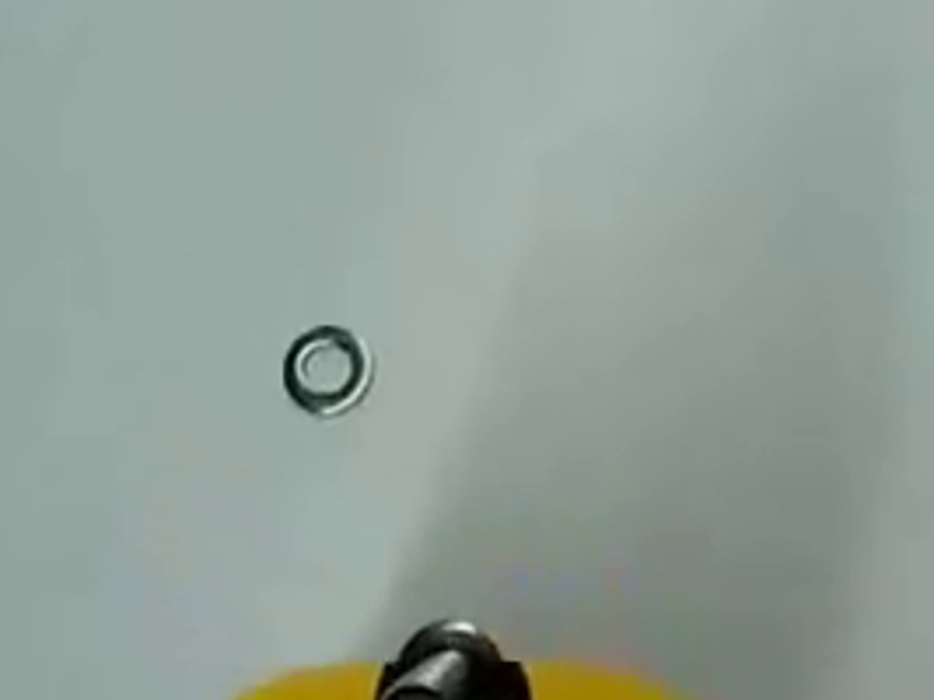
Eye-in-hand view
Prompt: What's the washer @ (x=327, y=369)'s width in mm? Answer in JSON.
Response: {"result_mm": 19}

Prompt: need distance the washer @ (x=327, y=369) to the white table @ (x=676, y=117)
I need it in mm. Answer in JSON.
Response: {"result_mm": 106}

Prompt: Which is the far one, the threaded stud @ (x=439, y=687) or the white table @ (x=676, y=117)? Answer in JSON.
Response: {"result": "white table"}

